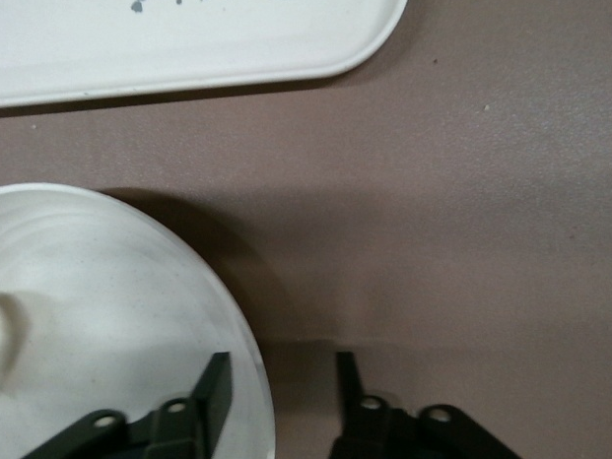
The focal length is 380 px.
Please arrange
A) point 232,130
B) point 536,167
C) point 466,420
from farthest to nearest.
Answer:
point 232,130 → point 536,167 → point 466,420

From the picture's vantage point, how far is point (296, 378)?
0.17 metres

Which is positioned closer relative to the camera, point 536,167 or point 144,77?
point 536,167

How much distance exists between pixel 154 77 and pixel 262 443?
0.528ft

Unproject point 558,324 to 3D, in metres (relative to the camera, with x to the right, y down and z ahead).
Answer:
(0.099, 0.037, 0.147)

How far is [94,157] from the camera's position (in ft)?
0.59

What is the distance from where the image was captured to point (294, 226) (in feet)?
0.54

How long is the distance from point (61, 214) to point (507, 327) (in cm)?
19.8

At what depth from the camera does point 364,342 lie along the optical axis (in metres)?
0.16

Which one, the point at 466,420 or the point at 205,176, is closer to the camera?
the point at 466,420

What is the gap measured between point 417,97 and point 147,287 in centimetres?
14.3

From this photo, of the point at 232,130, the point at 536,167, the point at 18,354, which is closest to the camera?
the point at 536,167

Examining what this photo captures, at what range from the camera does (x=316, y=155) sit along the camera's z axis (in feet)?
0.52

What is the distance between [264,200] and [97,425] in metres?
0.10

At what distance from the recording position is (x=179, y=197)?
172 mm

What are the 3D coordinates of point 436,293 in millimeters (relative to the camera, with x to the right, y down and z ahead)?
(53, 26, 155)

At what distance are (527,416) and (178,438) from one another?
0.14 meters

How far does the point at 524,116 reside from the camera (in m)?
0.14

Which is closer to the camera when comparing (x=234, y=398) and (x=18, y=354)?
(x=234, y=398)

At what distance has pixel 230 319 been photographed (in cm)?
15.8

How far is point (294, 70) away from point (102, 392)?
0.581ft

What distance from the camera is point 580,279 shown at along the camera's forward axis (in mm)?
144

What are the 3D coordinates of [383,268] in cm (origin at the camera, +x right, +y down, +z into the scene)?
(3.2, 1.6, 15.8)
